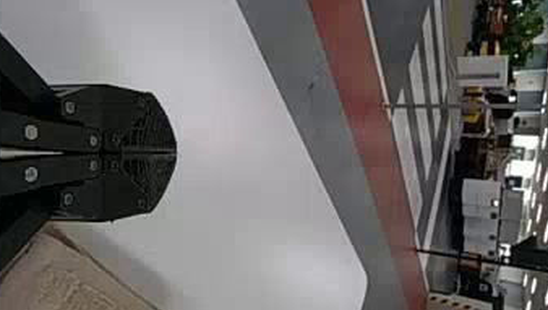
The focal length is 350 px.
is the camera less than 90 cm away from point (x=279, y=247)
Yes.

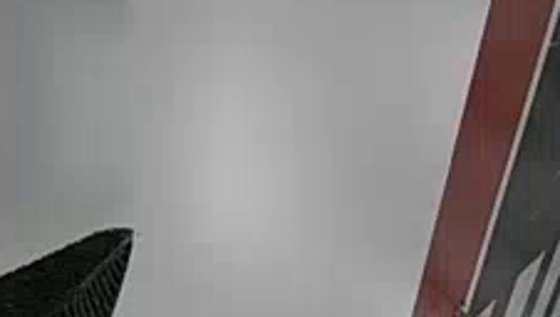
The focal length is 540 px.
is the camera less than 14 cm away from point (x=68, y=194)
No.

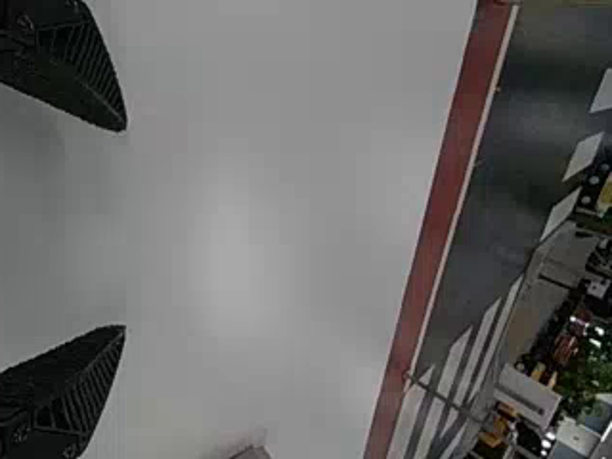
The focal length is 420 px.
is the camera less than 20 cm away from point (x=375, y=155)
No.

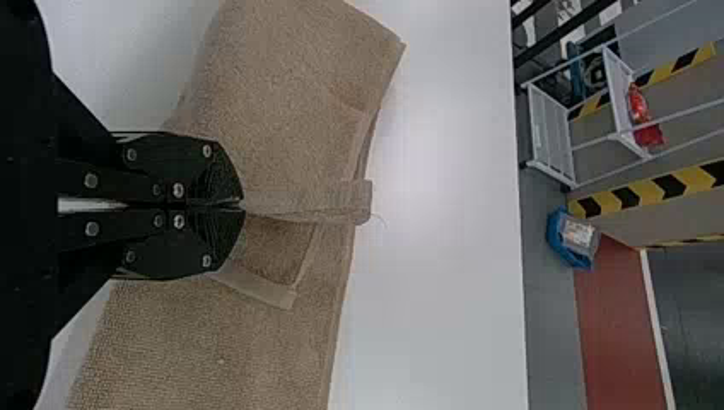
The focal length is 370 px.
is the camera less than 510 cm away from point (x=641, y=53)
Yes.

